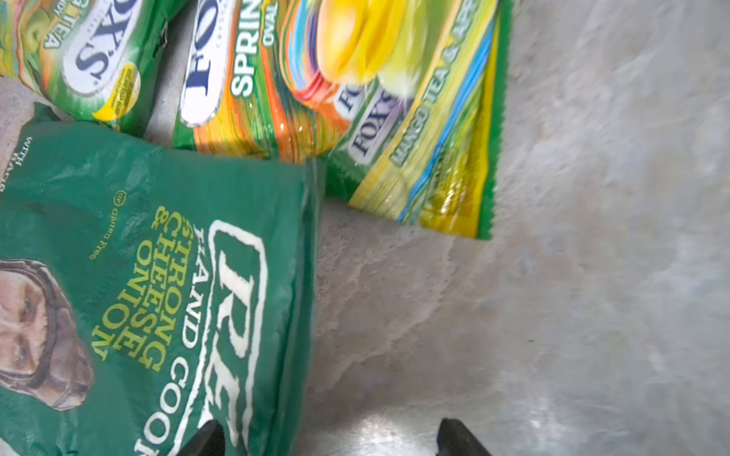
Operator: what depth is the surface at (673, 322) at
Robot: 12 cm, roughly.
Operator: what depth is the REAL crisp bag at (115, 297) at
Robot: 14 cm, roughly.
Operator: what depth is the surface at (231, 445) at
Robot: 9 cm, roughly.
Operator: what depth is the surface at (138, 119) at
Robot: 17 cm, roughly.
Operator: what depth is the surface at (418, 133) at
Robot: 12 cm, roughly.
